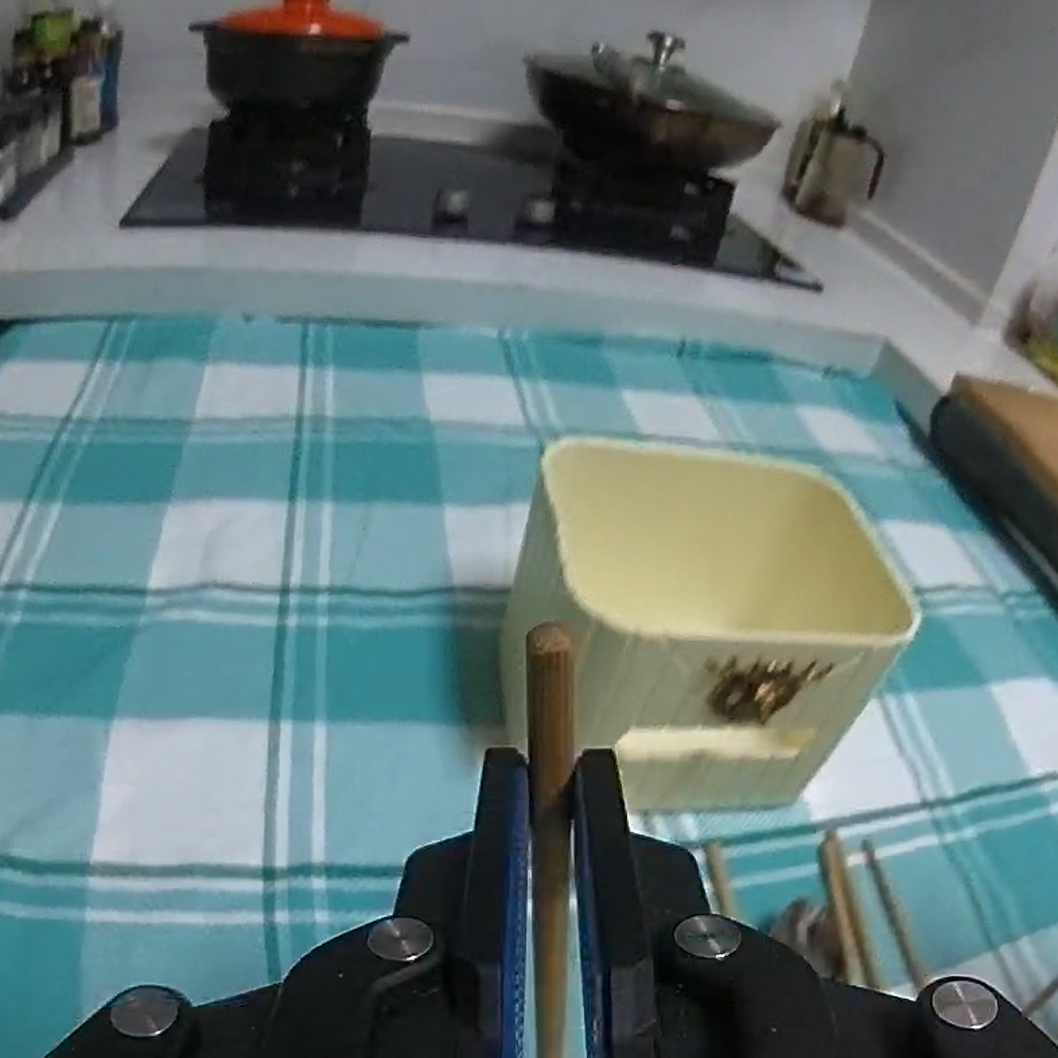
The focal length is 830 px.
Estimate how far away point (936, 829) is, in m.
0.400
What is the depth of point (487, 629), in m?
0.451
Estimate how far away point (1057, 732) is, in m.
0.474
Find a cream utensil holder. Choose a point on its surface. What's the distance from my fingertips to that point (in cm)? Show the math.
Where the fingertips would meet: at (540, 779), depth ~ 13.1 cm
Cream utensil holder: at (731, 603), depth ~ 45.0 cm
Forward = object depth - fingertip depth = 45.0 - 13.1 = 31.9 cm
Right of the fingertips ~ 10.5 cm
Down from the fingertips ~ -1.2 cm
Distance = sqrt(forward**2 + right**2 + down**2) = sqrt(31.9**2 + 10.5**2 + (-1.2)**2) = 33.6 cm
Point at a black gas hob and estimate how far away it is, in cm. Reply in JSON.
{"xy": [237, 172], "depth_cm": 76.0}
